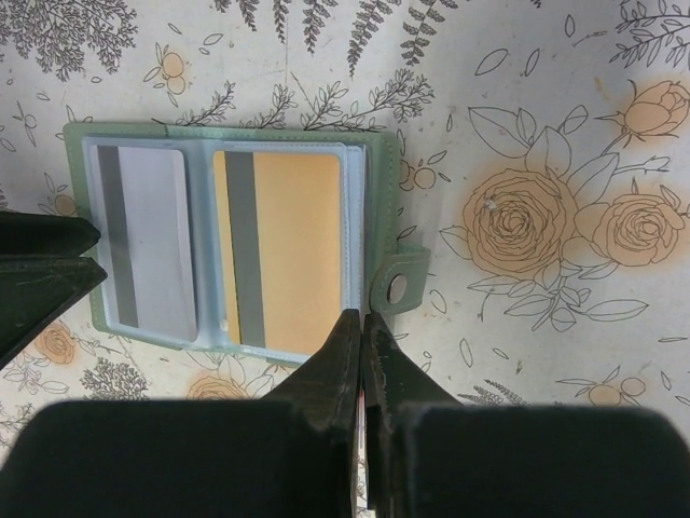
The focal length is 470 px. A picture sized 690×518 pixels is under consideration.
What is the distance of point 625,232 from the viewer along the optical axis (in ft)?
0.522

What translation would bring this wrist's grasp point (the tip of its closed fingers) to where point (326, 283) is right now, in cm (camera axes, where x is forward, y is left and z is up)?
(4.0, 1.3, 1.0)

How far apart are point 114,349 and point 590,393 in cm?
23.1

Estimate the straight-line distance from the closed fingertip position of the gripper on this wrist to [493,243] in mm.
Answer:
62

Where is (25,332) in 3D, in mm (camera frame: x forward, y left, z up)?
(191, 128, -30)

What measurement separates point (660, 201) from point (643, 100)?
1.34 inches

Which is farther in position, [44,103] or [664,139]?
[44,103]

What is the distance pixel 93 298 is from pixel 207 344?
7.3 cm

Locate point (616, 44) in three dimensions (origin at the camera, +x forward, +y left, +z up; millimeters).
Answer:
(146, -87, 69)

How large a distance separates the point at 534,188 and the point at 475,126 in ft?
0.100

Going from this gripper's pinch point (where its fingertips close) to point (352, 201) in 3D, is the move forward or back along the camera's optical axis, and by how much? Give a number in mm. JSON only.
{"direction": "forward", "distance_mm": 27}

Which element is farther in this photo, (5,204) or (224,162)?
(5,204)

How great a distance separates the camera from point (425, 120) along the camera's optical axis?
17.1cm

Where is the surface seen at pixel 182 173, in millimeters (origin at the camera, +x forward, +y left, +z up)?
(197, 67, 36)

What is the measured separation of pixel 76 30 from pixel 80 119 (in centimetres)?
3.7

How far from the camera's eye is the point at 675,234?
15.4 centimetres

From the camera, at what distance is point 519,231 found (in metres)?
0.171

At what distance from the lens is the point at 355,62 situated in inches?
6.83

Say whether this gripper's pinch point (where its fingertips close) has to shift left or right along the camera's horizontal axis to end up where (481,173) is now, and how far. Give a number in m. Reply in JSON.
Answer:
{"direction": "right", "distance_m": 0.044}

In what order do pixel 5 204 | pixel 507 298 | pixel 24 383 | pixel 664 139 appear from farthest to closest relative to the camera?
pixel 24 383 > pixel 5 204 > pixel 507 298 > pixel 664 139

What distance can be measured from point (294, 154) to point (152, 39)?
0.270 feet

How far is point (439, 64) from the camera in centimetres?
16.4

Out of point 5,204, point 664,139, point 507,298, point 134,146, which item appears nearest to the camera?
point 664,139

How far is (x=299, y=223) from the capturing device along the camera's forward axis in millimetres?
185

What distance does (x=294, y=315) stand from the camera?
0.651 feet

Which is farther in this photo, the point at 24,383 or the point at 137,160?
the point at 24,383

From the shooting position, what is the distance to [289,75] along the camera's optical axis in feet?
0.599
